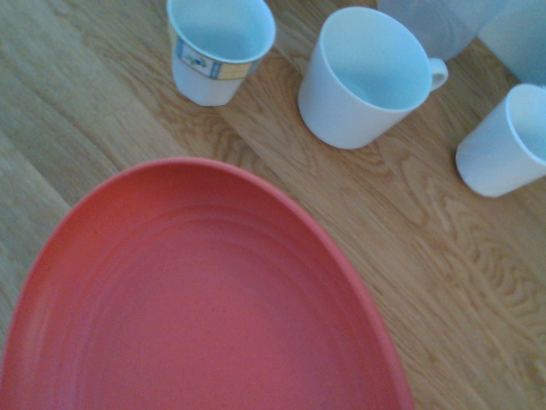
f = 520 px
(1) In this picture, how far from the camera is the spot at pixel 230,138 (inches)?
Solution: ~17.6 inches
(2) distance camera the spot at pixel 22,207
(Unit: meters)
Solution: ~0.375 meters
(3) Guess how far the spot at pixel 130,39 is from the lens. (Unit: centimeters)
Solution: ~45.6 centimeters
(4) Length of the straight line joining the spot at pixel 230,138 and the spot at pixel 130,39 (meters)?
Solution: ~0.125 meters
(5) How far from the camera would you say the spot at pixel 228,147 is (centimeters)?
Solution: ~44.3 centimeters
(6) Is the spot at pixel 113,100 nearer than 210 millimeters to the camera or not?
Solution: no
